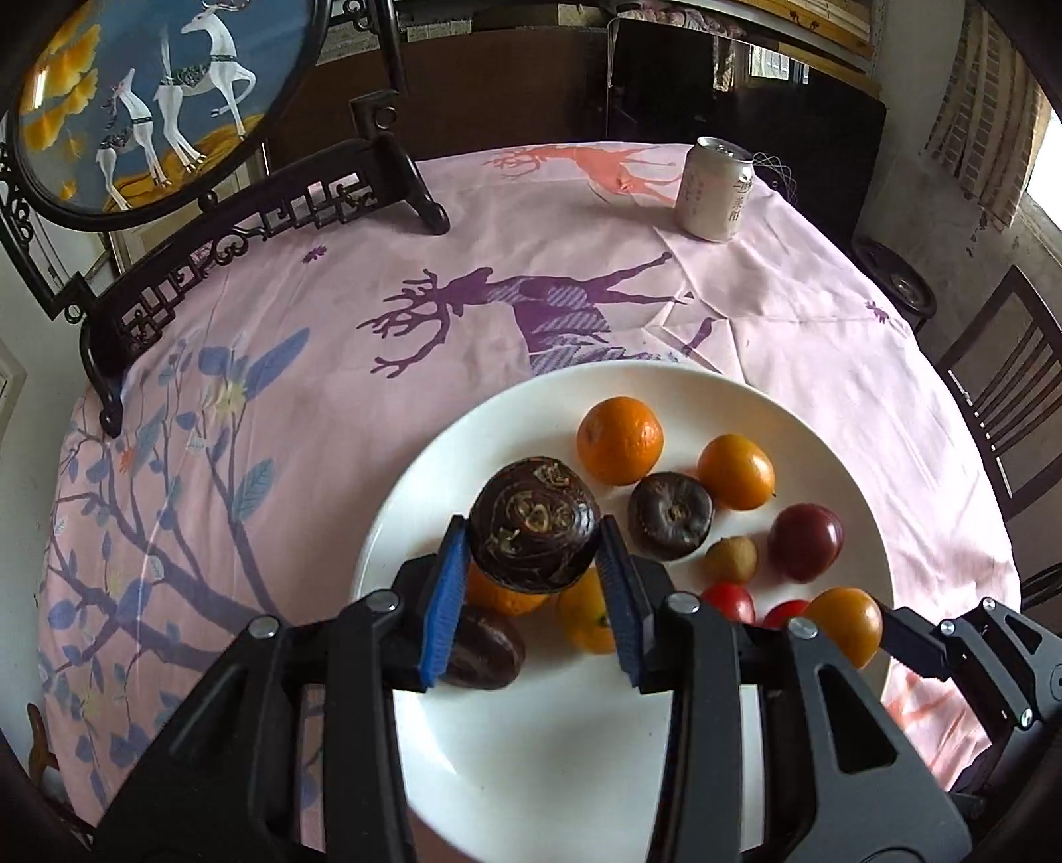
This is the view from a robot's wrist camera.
<question>Considering only the image's vertical axis, to reach the white plate at (598,764), which way does the red plum at (805,542) need to move?</question>
<answer>down</answer>
<question>When the red plum at (805,542) is moved to the glossy dark plum at (482,654), does it go right or left in the photo?</question>
<answer>left</answer>
<question>State whether the dark brown fruit at (535,525) lies to the right or left of the small tan longan as seen in the image.</question>
<answer>left</answer>
<question>From the wrinkled dark fruit at (671,513) to the red plum at (805,542): what is the 3D move in camera-relative left/right, up/down and forward/back? Roughly is fine.</question>
<answer>right: 6 cm, then down: 1 cm, then back: 2 cm</answer>
<question>With fingers that open to 8.5 cm, is the dimpled mandarin narrow enough for the gripper to close around it? Return a boolean.</question>
<answer>true</answer>
<question>The dark brown fruit at (535,525) is fixed. To meet it, should the wrinkled dark fruit at (671,513) go farther from the camera or closer to the camera? Reply with one of those two words.</question>
<answer>closer</answer>
<question>With the wrist camera held in place, toward which side should the smooth orange fruit at (735,472) be moved to centre it horizontally in the image?</question>
<answer>left</answer>
